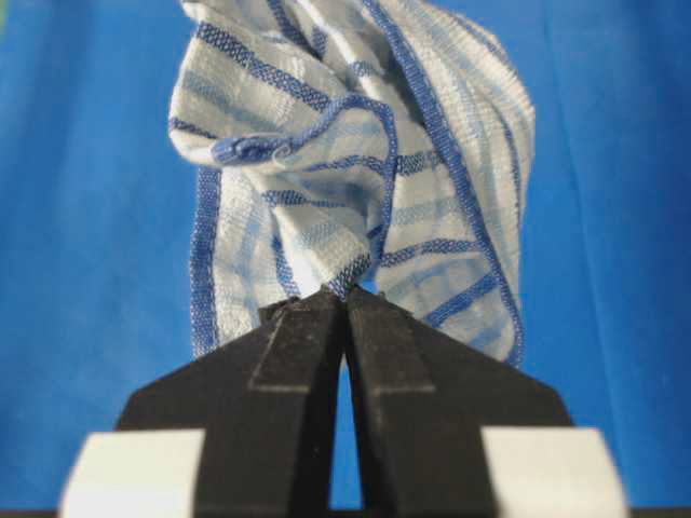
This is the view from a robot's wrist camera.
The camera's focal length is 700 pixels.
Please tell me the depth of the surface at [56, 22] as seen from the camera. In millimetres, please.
603 millimetres.
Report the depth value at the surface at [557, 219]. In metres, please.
0.515 metres.
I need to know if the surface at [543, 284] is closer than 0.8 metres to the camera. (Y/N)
Y.
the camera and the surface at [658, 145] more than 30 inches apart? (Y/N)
N.
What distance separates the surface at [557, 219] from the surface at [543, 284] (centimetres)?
5.3 centimetres.
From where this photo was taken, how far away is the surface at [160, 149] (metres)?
0.554 metres.
